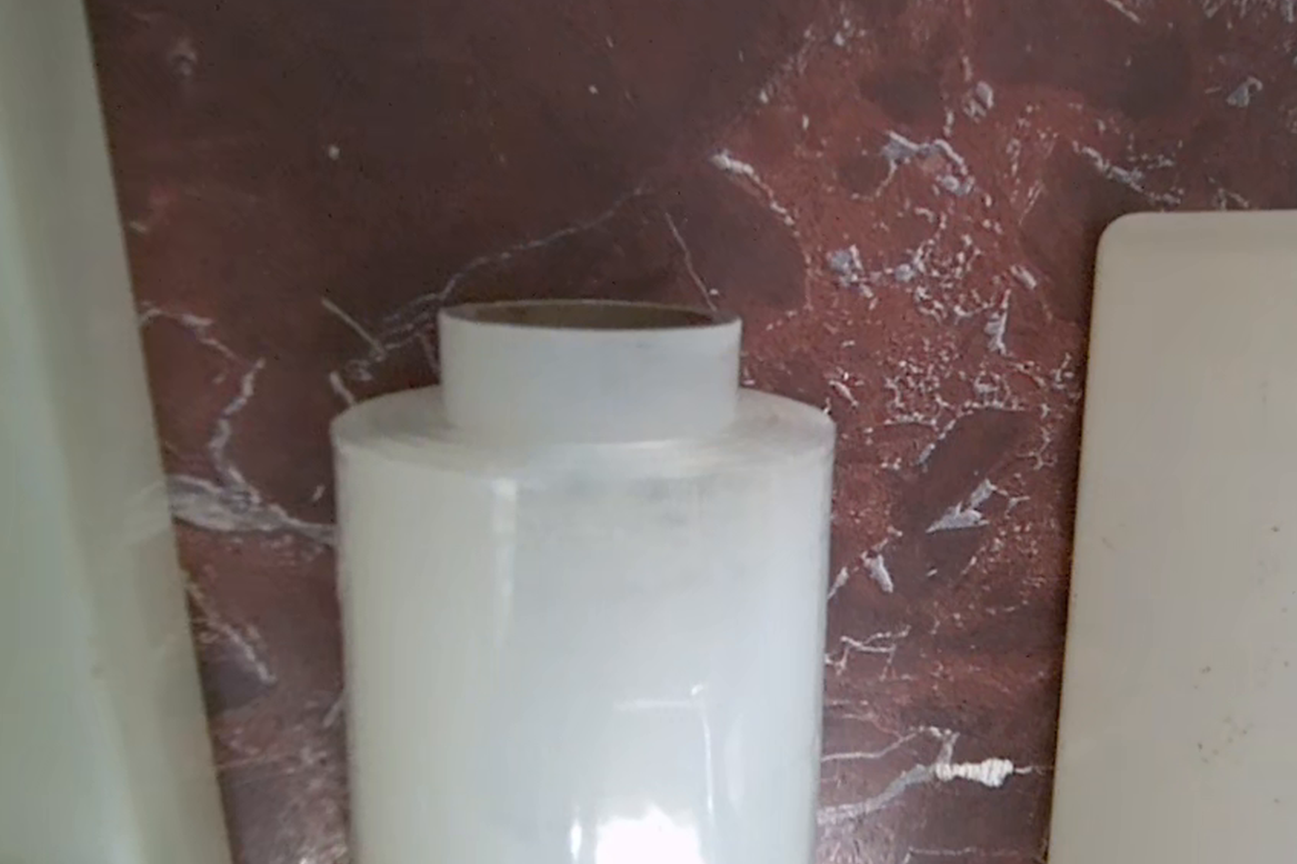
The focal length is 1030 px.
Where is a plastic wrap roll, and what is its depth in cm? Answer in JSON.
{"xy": [581, 500], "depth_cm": 11.6}
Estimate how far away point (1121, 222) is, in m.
0.204
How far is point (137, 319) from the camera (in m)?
0.146
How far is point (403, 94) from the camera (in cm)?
15.4
